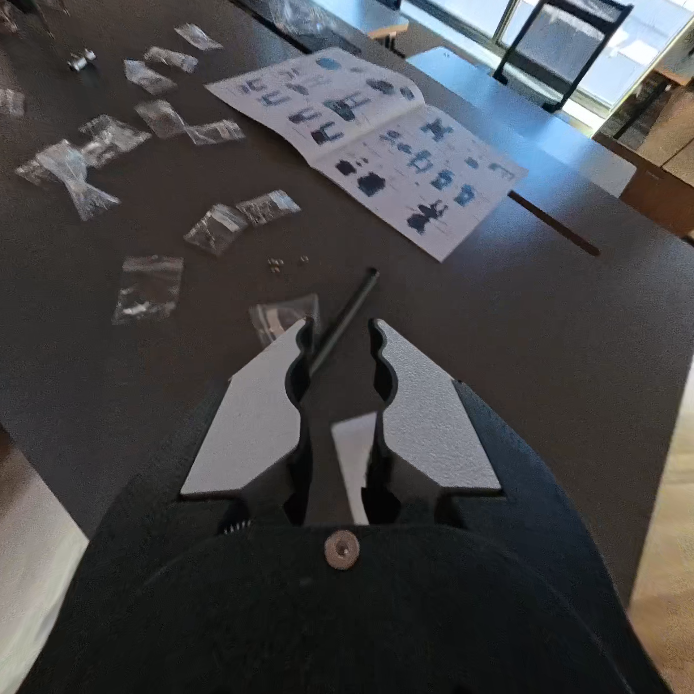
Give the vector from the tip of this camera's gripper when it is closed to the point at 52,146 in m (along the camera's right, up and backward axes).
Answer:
(-0.314, 0.202, -0.159)

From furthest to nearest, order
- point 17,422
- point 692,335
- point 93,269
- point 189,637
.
point 692,335
point 93,269
point 17,422
point 189,637

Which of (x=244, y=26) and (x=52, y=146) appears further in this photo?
(x=244, y=26)

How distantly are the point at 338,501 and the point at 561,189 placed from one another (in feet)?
1.84

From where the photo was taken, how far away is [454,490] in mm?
63

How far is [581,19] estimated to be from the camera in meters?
1.53

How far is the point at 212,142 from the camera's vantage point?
1.178 ft

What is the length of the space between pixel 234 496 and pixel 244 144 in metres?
0.43

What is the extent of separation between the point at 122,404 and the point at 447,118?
1.975ft

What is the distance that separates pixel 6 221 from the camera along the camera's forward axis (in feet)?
0.87

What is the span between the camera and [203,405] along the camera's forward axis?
0.09m

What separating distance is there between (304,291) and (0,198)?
295mm

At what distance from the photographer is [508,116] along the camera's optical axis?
4.603 ft

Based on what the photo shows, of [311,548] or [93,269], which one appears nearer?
[311,548]

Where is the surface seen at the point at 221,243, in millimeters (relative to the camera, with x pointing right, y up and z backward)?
(-128, 106, -297)

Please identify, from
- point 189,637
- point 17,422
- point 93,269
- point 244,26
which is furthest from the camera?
point 244,26

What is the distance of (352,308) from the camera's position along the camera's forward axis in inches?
10.85

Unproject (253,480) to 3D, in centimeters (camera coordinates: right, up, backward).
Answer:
(-2.1, -3.0, -6.5)

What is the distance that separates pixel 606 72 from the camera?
7.550ft

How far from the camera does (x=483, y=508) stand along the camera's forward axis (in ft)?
0.20

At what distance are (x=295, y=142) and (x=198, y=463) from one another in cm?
42.3

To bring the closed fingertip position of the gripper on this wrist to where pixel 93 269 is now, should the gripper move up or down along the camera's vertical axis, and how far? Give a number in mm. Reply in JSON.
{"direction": "up", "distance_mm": 56}

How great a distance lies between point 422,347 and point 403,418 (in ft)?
0.71

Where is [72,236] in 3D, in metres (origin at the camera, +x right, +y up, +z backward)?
(-0.254, 0.102, -0.270)

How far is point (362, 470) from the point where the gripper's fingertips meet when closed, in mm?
133

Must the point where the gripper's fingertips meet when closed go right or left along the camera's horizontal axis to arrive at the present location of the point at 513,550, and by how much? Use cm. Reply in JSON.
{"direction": "right", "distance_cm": 3.2}

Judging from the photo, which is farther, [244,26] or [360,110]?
[244,26]
